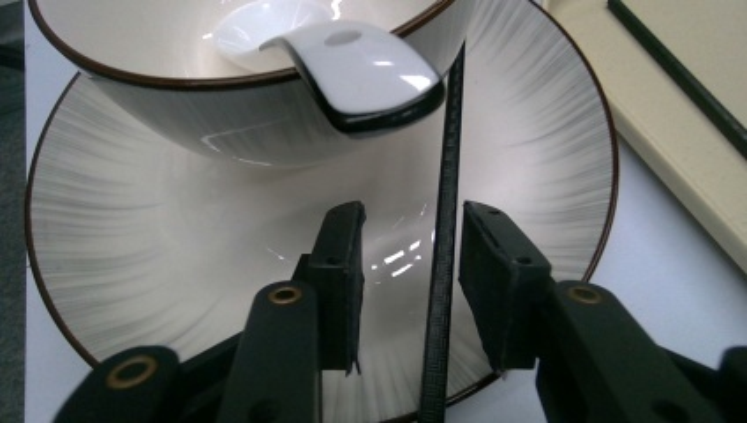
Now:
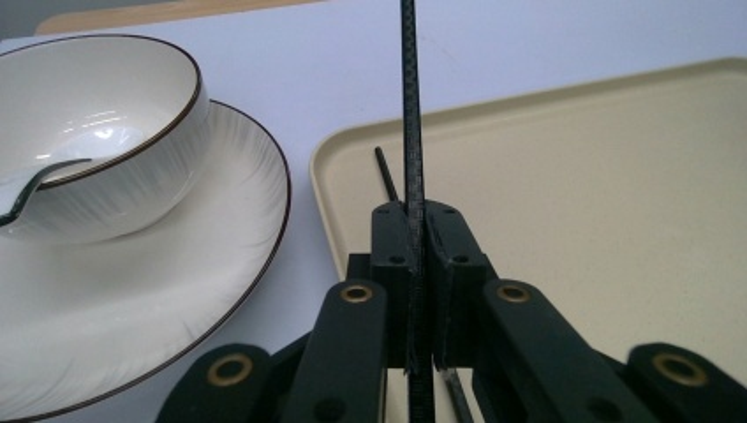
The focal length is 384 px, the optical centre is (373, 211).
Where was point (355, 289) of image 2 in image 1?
on the gripper
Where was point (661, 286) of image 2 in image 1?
out of view
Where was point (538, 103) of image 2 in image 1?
out of view
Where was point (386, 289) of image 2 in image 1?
on the gripper
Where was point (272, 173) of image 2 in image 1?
[520, 39]
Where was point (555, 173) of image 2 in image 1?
out of view
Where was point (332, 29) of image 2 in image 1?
out of view
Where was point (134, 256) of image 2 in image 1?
[360, 177]
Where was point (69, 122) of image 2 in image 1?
out of view
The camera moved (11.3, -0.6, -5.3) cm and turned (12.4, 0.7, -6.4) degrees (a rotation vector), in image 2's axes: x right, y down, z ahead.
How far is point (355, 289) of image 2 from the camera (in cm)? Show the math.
Same point in image 1: it moves with the camera, so can't triangulate
Depth ≈ 6.7 cm
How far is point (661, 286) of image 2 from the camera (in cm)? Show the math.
Same point in image 1: out of view, so can't triangulate
Depth ≈ 19.0 cm
